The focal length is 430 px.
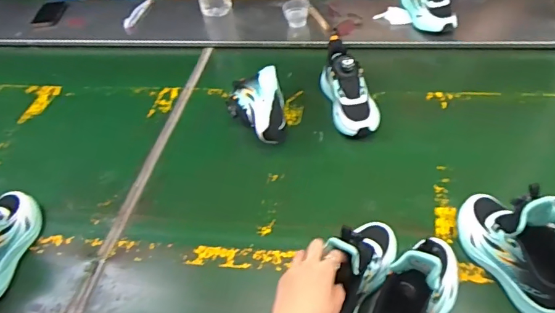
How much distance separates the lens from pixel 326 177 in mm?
777

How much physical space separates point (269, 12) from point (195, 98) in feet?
1.571

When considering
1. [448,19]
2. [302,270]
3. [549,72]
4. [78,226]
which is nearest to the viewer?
[302,270]

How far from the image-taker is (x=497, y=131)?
0.808 m

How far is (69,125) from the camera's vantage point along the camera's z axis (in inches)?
37.45

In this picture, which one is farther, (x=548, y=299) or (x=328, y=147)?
(x=328, y=147)

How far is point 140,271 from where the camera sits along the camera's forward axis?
68.3 cm

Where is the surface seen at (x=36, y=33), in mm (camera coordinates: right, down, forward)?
(-632, -322, 1221)

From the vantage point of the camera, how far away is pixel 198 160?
828 millimetres

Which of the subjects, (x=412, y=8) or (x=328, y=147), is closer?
(x=328, y=147)

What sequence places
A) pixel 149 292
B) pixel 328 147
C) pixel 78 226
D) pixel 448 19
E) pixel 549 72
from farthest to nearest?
pixel 549 72 → pixel 448 19 → pixel 328 147 → pixel 78 226 → pixel 149 292

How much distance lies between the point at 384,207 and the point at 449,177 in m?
0.134

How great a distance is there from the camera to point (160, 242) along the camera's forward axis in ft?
2.364

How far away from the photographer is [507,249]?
556 mm

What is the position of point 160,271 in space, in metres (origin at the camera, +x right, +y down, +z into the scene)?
(-0.180, 0.180, 0.680)

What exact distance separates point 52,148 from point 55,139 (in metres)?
0.024

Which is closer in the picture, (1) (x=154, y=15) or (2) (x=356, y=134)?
(2) (x=356, y=134)

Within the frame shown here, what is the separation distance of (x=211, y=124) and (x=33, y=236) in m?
0.352

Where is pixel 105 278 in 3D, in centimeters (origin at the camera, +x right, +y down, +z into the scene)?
(-26.3, 18.9, 68.1)

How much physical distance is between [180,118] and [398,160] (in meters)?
0.454

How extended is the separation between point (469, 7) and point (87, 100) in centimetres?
114.9

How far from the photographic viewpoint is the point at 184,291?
0.655 meters

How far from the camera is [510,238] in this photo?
1.807ft
